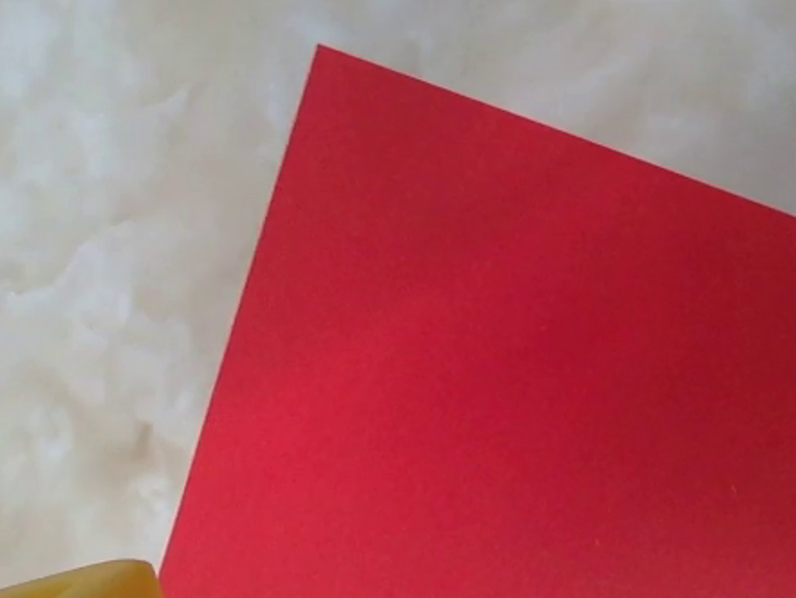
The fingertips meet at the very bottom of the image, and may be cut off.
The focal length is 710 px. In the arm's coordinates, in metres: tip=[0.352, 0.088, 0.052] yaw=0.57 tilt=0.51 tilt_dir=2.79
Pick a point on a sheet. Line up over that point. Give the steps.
Sheet: at (614, 481)
Spot straight below the gripper: (581, 502)
Error right in the picture ≈ 0.006 m
Error up in the picture ≈ 0.004 m
Picture right, in the arm's axes = (cos(yaw), sin(yaw)) = (cos(0.57), sin(0.57)) = (0.842, 0.540)
Picture up, in the arm's axes = (-sin(yaw), cos(yaw)) = (-0.540, 0.842)
Move = error right * picture right + error up * picture up = 0.006 * (0.842, 0.540) + 0.004 * (-0.540, 0.842) = (0.003, 0.007) m
Goal = tip + move = (0.352, 0.088) + (0.003, 0.007) = (0.355, 0.095) m
Distance to move = sqrt(0.003^2 + 0.007^2) = 0.008 m
Lined up already (within 0.02 m)? 0.008 < 0.02, so yes
